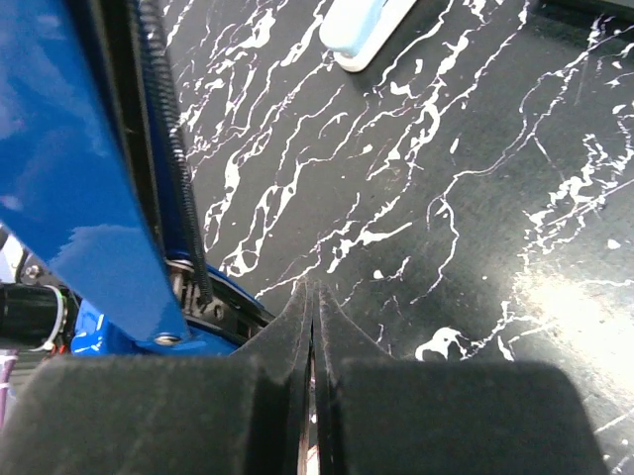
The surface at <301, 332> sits 9.6 centimeters from the camera.
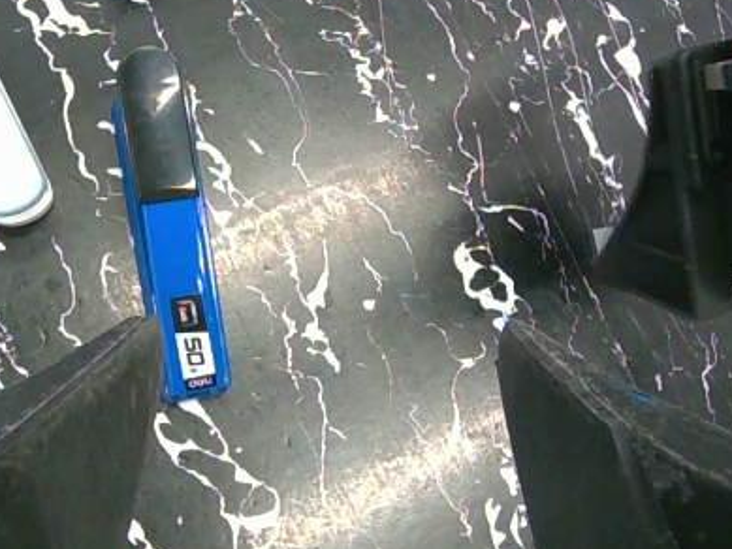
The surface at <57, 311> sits 32.5 centimeters from the camera.
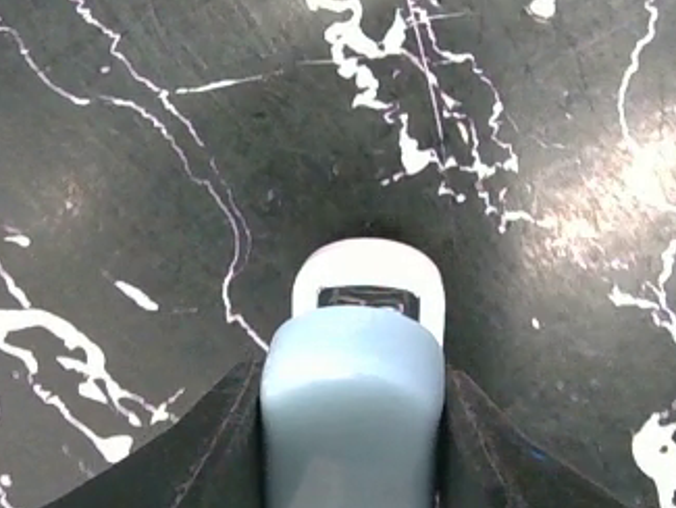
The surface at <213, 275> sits 17.6 centimeters from the camera.
